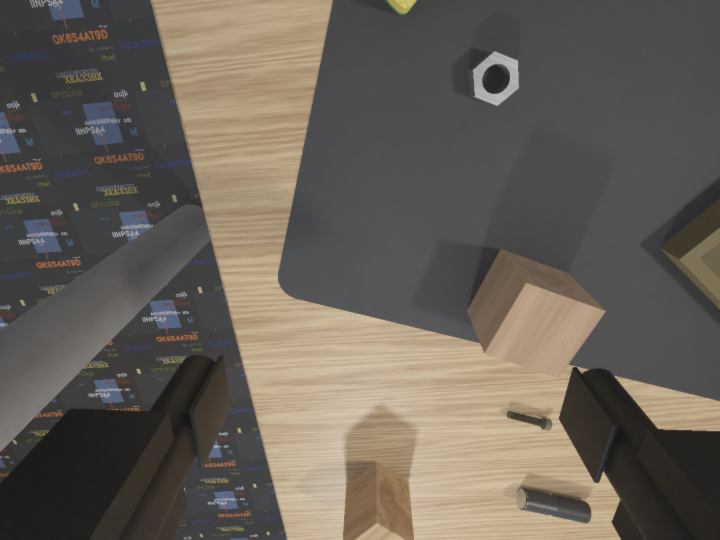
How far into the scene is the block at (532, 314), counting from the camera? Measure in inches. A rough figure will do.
8 in
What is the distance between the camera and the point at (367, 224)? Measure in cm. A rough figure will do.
23 cm
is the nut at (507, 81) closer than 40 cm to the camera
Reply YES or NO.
YES
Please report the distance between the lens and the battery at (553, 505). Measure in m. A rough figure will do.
0.30 m
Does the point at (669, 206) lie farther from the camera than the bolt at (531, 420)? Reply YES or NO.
NO
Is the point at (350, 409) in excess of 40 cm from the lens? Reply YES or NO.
NO
